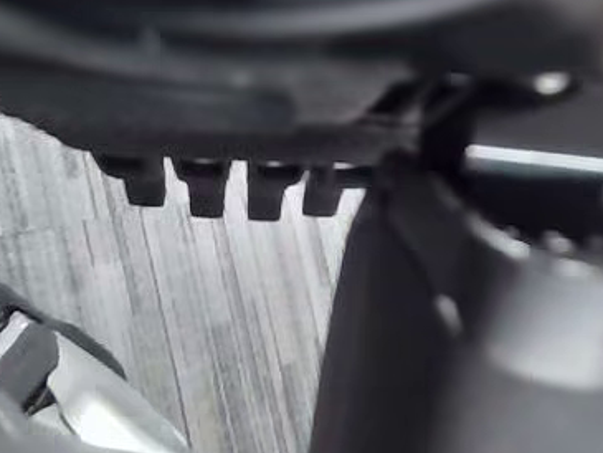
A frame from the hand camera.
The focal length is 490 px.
Measured from the camera, the spot at (x=48, y=215) sits behind the spot at (x=56, y=40) by 0.48 m.
Measured from the camera, the spot at (x=445, y=435) is 0.05 m away.
The distance between the lens and the spot at (x=15, y=240) is 0.51 m.
Between the spot at (x=592, y=190) and the spot at (x=144, y=283), the object deeper in the scene is the spot at (x=144, y=283).
The spot at (x=23, y=159) sits 0.52 m from the camera.
Taking depth into account, the spot at (x=15, y=240) and the spot at (x=23, y=159) are 0.09 m apart.
